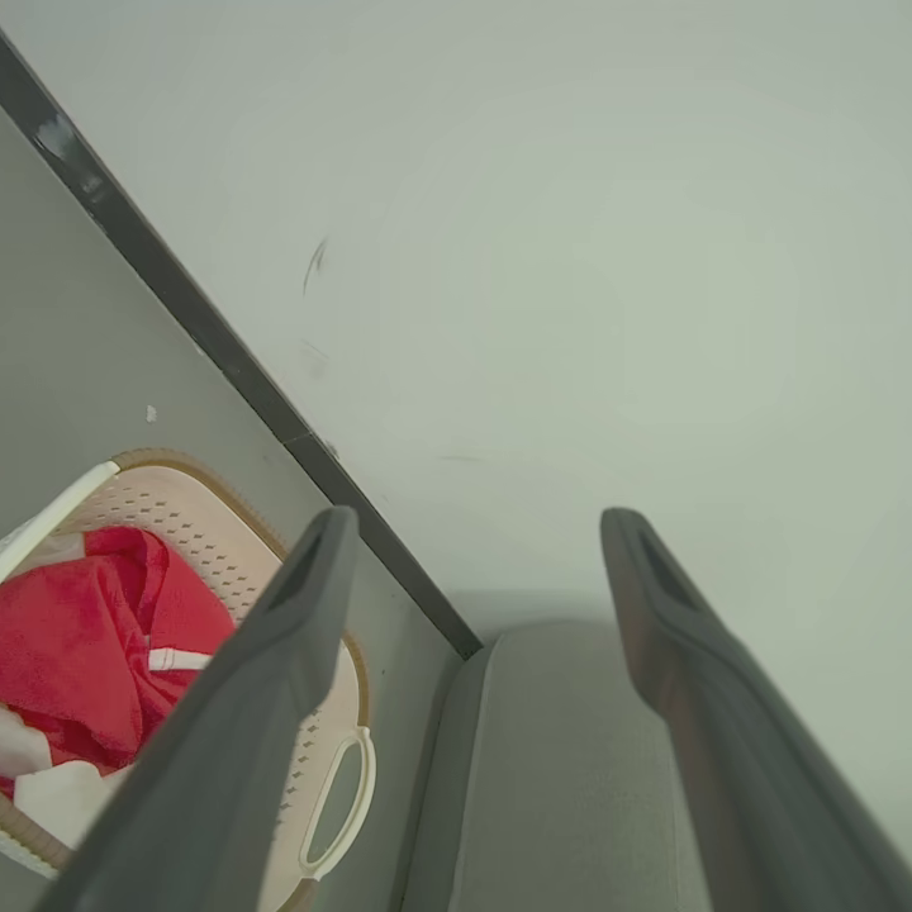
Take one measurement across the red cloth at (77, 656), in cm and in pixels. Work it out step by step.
Physical size ≈ 13.4 cm
Endpoints: (26, 722), (164, 544)
Apparent size = √((164 - 26)² + (722 - 544)²) = 225 px
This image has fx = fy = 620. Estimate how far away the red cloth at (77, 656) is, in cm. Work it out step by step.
Distance = focal length × physical size / apparent size = 620 × 13.4 / 225 = 36.9 cm
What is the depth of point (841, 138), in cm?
45.5
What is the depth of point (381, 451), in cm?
71.9
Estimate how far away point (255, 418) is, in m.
0.700
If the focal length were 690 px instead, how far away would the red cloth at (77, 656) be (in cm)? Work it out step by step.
Distance = focal length × physical size / apparent size = 690 × 13.4 / 225 = 41.1 cm
